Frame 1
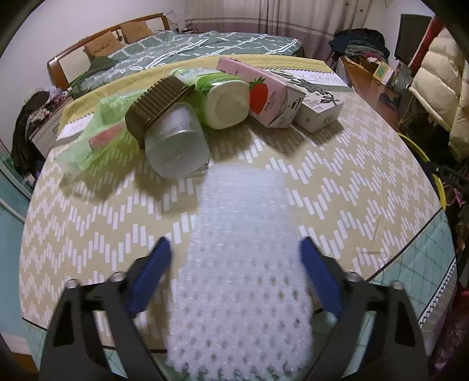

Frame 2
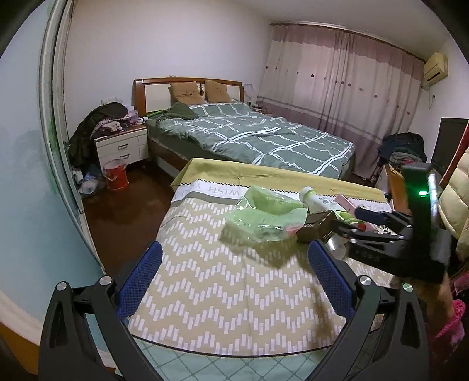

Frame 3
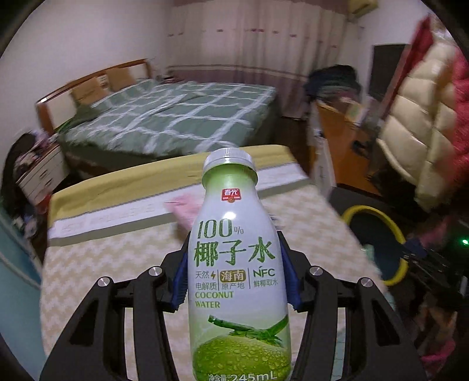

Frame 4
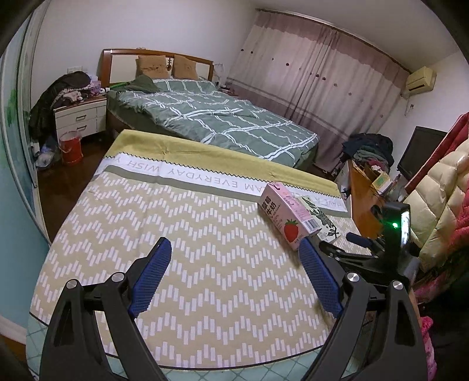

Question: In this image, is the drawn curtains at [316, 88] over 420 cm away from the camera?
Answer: No

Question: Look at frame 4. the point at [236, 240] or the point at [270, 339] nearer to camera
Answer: The point at [270, 339]

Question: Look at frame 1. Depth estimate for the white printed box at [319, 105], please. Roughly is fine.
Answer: About 17 cm

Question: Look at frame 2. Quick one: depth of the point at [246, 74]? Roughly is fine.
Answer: About 277 cm

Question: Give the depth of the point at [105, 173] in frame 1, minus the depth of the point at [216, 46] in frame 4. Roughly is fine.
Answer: -215 cm

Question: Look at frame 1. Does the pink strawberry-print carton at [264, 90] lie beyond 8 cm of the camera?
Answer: Yes

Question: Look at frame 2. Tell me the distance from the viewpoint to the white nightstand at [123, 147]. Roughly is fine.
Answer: About 154 cm

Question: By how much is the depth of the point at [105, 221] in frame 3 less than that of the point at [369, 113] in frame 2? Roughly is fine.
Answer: 180 cm

